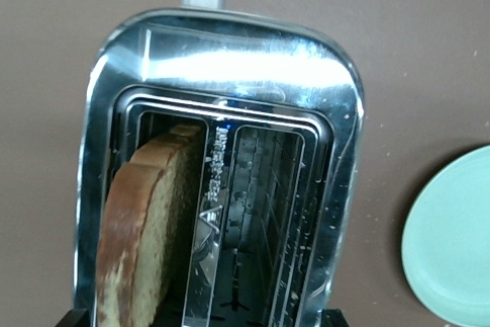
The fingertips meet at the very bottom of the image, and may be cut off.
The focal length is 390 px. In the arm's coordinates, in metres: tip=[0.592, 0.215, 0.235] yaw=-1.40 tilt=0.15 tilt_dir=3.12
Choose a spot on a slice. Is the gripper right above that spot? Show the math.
Slice: pixel (149, 215)
Where the gripper would land: (217, 251)
Offset right in the image ~ -0.028 m
Offset up in the image ~ 0.035 m
Image right, in the arm's axes = (cos(yaw), sin(yaw)) = (cos(-1.40), sin(-1.40)) = (0.170, -0.985)
Image up, in the arm's axes = (-sin(yaw), cos(yaw)) = (0.985, 0.170)
Move = offset right * image right + offset up * image up = -0.028 * (0.170, -0.985) + 0.035 * (0.985, 0.170) = (0.030, 0.034) m
New position = tip + move = (0.592, 0.215) + (0.030, 0.034) = (0.622, 0.249) m
Distance to move = sqrt(0.030**2 + 0.034**2) = 0.045 m
Lined up (within 0.02 m)? 0.045 >= 0.02, so no
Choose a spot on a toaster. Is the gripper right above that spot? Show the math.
Toaster: pixel (272, 91)
Where the gripper would land: (217, 251)
Offset right in the image ~ 0.031 m
Offset up in the image ~ 0.089 m
Image right, in the arm's axes = (cos(yaw), sin(yaw)) = (cos(-1.40), sin(-1.40)) = (0.170, -0.985)
Image up, in the arm's axes = (-sin(yaw), cos(yaw)) = (0.985, 0.170)
Move = offset right * image right + offset up * image up = 0.031 * (0.170, -0.985) + 0.089 * (0.985, 0.170) = (0.093, -0.015) m
New position = tip + move = (0.592, 0.215) + (0.093, -0.015) = (0.685, 0.200) m
Distance to move = sqrt(0.093**2 + (-0.015)**2) = 0.094 m
Lined up (within 0.02 m)? 0.094 >= 0.02, so no
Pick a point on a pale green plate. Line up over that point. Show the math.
Pale green plate: pixel (476, 248)
Where the gripper would land: (217, 251)
Offset right in the image ~ 0.259 m
Offset up in the image ~ -0.081 m
Image right, in the arm's axes = (cos(yaw), sin(yaw)) = (cos(-1.40), sin(-1.40)) = (0.170, -0.985)
Image up, in the arm's axes = (-sin(yaw), cos(yaw)) = (0.985, 0.170)
Move = offset right * image right + offset up * image up = 0.259 * (0.170, -0.985) + (-0.081) * (0.985, 0.170) = (-0.036, -0.269) m
New position = tip + move = (0.592, 0.215) + (-0.036, -0.269) = (0.556, -0.054) m
Distance to move = sqrt((-0.036)**2 + (-0.269)**2) = 0.271 m
Lined up before moving (within 0.02 m)? 0.271 >= 0.02, so no
